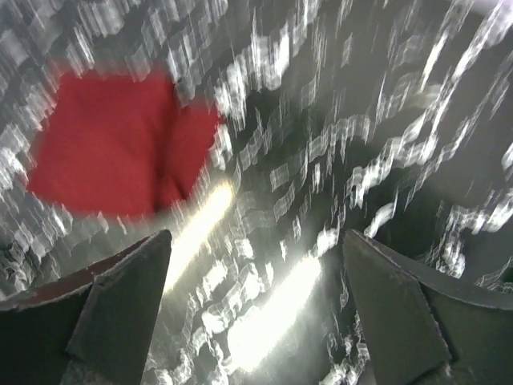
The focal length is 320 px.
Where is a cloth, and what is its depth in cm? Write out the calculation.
Position in the image: (120, 151)
Endpoints: (96, 212), (152, 73)
Size in pixels = √((152 - 96)² + (212 - 73)²) = 150 px
True size ≈ 21.7 cm
Distance = focal length · true size / size in pixels = 320 · 21.7 / 150 = 46.3 cm
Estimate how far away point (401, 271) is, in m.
0.093
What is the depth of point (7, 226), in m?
0.501
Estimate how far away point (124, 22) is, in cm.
47.6
